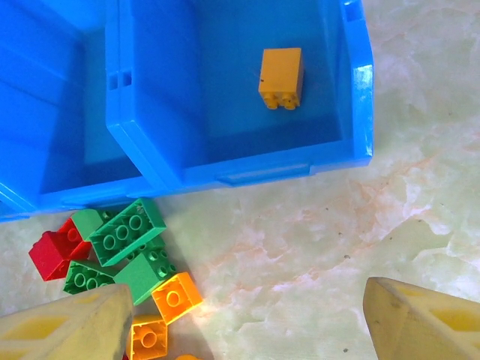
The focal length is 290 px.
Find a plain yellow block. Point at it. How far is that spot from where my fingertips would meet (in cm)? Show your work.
Where the fingertips would meet: pixel (247, 294), depth ≈ 9.3 cm
Plain yellow block: pixel (282, 64), depth ≈ 24.2 cm
Forward = object depth - fingertip depth = 24.2 - 9.3 = 14.9 cm
Right of the fingertips ≈ 3.2 cm
Down from the fingertips ≈ -13.3 cm
Total distance = √(forward² + right² + down²) = √(14.9² + 3.2² + (-13.3)²) = 20.2 cm
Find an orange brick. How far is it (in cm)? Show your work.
Position in the image: (177, 295)
Edge pixels: (158, 308), (194, 285)
Apparent span = √((194 - 158)² + (308 - 285)²) = 43 px
Real span ≈ 3.7 cm
Distance from the camera = focal length × real span / apparent span = 290 × 3.7 / 43 = 25.0 cm
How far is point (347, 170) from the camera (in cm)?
24.8
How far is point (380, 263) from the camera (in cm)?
22.9
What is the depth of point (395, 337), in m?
0.075
